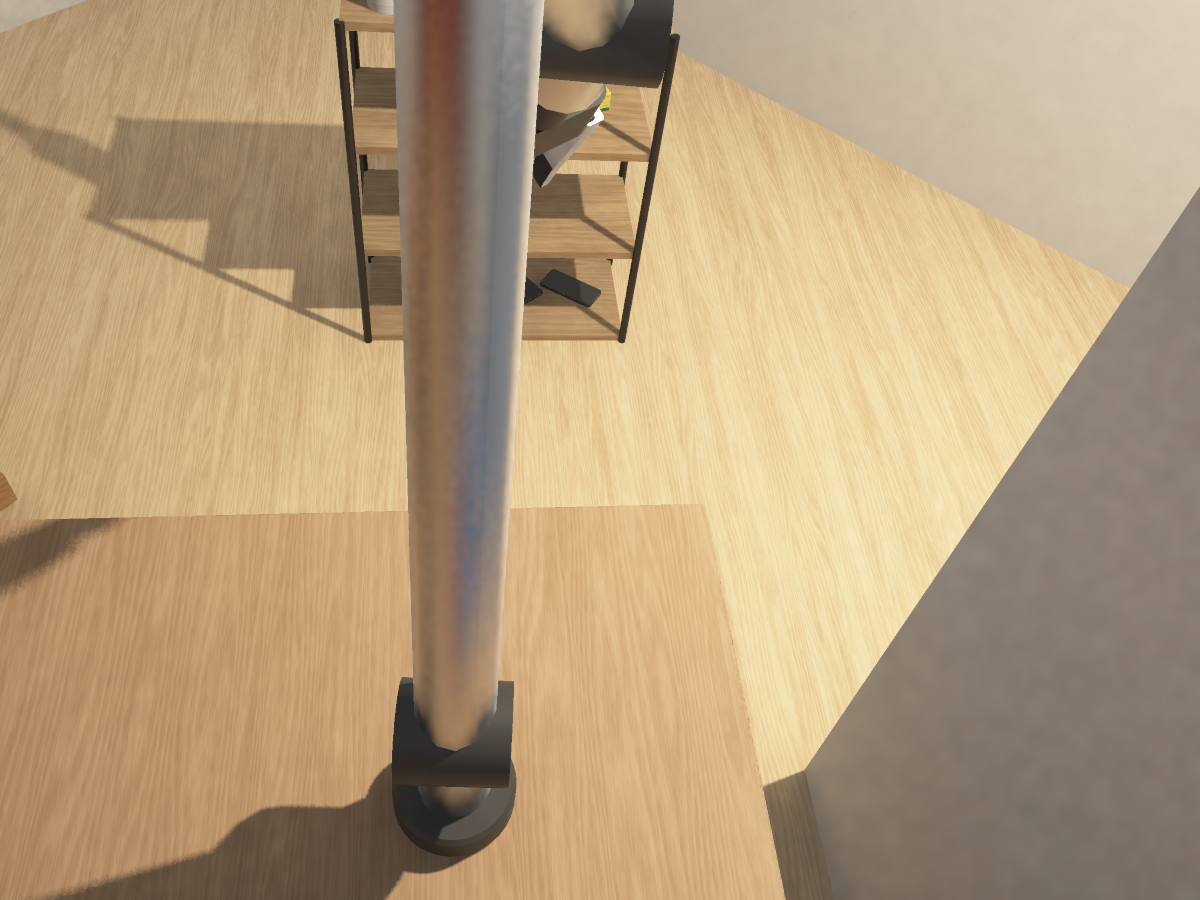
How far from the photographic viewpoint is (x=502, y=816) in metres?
0.90

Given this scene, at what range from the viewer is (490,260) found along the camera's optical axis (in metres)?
0.50

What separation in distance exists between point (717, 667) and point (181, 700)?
1.681 ft

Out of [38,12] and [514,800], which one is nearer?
[514,800]

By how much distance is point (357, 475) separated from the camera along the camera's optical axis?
7.249ft

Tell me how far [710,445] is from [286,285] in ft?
3.59

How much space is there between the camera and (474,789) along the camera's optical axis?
0.86 metres

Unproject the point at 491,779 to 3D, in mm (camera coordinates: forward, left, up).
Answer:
(806, 84, -254)

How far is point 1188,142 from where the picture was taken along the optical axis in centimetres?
257.2

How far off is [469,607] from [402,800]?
311mm

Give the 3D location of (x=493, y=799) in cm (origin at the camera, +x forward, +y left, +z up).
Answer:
(90.9, 9.2, -30.4)

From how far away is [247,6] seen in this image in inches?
129.17

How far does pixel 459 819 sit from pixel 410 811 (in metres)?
0.04

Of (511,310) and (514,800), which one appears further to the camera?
(514,800)

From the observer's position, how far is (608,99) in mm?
2183

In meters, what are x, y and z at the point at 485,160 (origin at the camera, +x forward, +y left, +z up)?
(0.461, 0.050, 0.127)

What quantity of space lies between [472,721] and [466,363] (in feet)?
1.12

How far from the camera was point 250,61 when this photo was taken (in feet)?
10.17

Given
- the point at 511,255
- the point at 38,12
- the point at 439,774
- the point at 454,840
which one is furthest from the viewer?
the point at 38,12

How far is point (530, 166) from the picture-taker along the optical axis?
1.598ft

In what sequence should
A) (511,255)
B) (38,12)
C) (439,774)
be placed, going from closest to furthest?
(511,255)
(439,774)
(38,12)

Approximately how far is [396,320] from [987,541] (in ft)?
5.25
